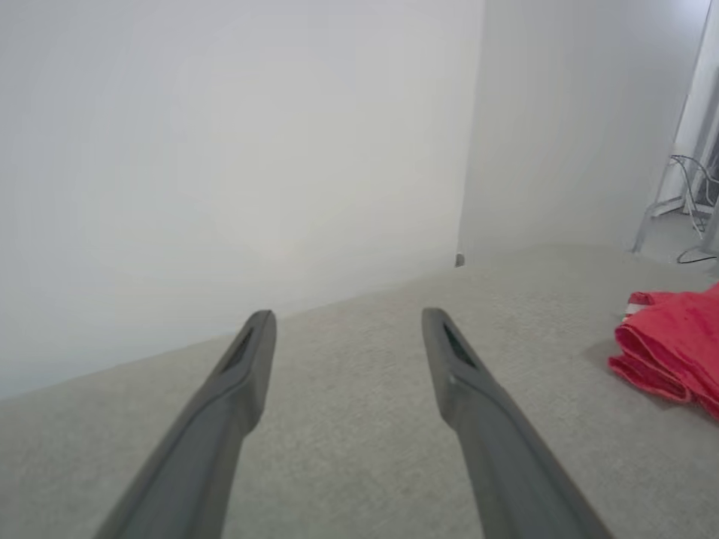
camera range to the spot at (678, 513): 18.3 cm
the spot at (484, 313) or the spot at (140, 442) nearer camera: the spot at (140, 442)
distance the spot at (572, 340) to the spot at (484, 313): 7.7 cm
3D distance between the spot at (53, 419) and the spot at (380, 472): 23.6 cm
